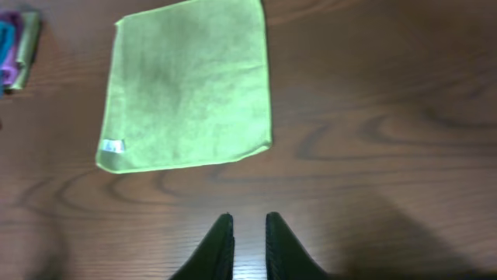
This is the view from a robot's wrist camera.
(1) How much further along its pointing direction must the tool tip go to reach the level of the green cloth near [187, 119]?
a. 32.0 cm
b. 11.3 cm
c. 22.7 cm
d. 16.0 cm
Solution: a.
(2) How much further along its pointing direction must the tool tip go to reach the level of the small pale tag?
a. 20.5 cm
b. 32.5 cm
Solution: b.
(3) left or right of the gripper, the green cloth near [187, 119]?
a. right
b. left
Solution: b.
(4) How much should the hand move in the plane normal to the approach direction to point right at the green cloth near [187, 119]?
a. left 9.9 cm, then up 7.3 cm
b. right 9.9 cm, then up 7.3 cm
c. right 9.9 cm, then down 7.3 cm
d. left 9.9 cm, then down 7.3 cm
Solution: d.
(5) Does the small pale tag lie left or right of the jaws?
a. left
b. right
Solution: a.
